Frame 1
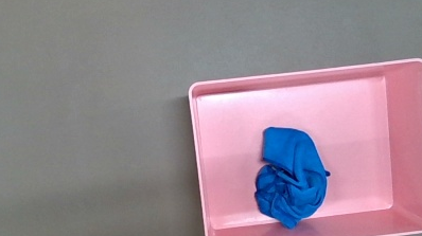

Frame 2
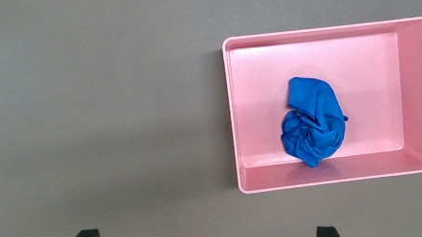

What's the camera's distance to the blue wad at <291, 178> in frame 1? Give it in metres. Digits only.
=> 0.605
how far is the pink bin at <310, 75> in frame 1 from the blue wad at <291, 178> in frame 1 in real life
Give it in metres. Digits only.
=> 0.151
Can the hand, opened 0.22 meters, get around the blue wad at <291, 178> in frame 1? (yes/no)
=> yes
